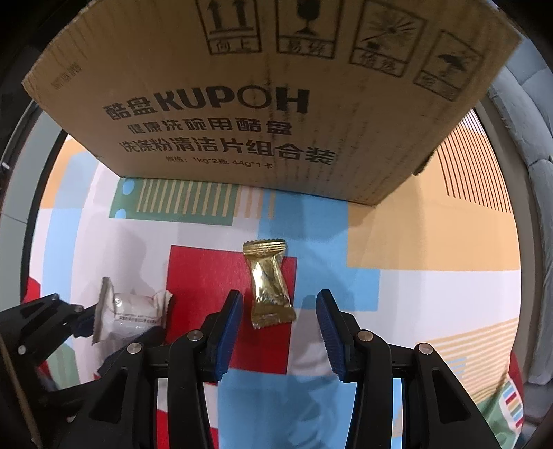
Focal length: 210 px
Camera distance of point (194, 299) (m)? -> 0.140 metres.
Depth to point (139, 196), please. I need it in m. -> 0.160 metres.
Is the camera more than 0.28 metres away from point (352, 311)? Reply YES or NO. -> NO.
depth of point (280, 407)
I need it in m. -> 0.121 metres.
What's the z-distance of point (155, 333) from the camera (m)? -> 0.113 metres.
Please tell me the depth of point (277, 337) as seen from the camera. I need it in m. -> 0.134 metres.
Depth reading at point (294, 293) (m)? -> 0.140 metres.
